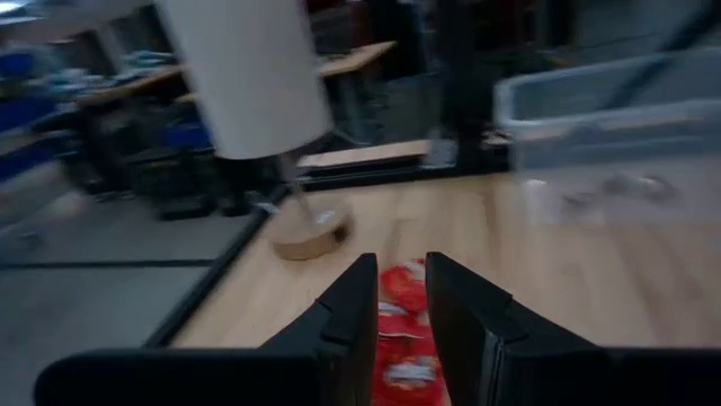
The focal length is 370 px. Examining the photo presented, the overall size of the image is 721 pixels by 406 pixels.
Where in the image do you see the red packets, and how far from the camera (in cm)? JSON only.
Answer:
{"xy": [402, 327], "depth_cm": 36.3}

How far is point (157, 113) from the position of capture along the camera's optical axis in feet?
10.67

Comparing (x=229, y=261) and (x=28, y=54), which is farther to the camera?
(x=28, y=54)

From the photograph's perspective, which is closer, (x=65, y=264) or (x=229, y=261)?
(x=229, y=261)

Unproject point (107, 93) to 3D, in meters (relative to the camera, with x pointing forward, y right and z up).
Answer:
(3.029, -2.142, 0.948)

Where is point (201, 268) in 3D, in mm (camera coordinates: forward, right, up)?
(2203, -981, -380)

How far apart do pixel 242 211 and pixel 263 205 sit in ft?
6.99

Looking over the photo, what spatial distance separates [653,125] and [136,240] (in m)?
3.15

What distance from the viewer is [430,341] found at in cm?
34.5

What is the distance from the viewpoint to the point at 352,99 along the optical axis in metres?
2.82

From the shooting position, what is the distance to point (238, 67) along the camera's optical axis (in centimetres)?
41.1

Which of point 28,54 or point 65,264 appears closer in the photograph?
point 65,264

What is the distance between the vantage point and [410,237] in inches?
20.60

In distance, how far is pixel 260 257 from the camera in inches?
22.70

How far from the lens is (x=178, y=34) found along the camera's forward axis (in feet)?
1.34

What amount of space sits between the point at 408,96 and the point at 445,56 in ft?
11.32

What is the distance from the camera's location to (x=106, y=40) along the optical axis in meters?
4.04

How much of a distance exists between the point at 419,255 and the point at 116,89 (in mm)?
3476
